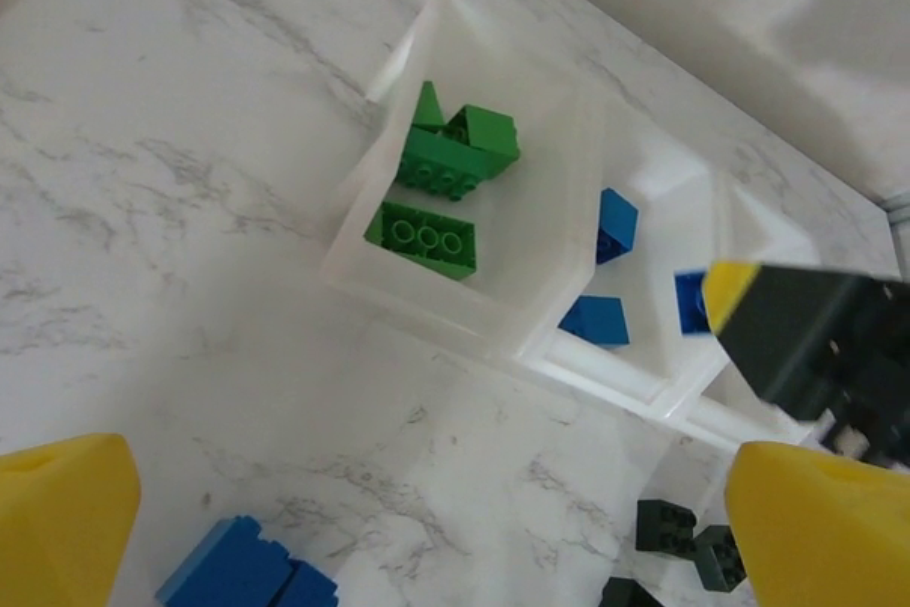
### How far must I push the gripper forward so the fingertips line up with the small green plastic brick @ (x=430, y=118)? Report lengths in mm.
Approximately 292mm.

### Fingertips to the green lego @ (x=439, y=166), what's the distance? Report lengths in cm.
Approximately 27.5cm.

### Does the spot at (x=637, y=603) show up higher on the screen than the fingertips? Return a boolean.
False.

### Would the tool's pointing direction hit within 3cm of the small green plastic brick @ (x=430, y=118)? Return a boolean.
True

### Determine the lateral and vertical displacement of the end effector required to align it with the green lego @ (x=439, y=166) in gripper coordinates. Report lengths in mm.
Right by 2mm, then down by 39mm.

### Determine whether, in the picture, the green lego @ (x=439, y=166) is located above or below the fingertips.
Above.

